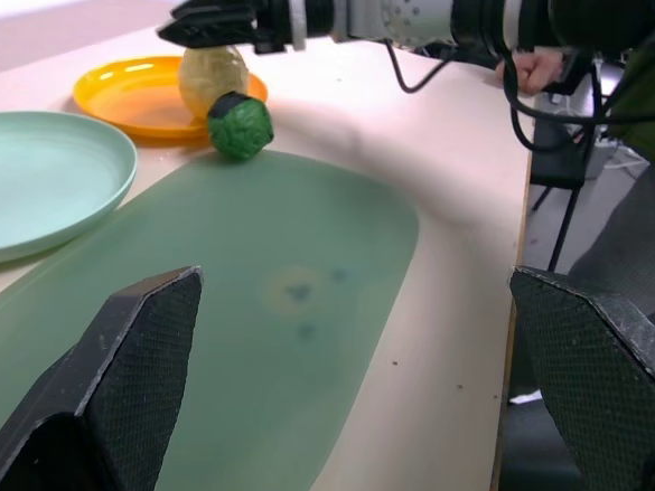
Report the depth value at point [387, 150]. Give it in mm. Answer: 447mm.
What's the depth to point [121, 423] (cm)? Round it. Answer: 6cm.
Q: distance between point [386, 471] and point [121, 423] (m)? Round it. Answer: 0.17m.
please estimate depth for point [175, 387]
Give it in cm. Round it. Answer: 8cm.
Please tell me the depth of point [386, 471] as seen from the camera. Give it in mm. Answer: 204mm.
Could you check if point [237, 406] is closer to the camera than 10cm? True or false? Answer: False.
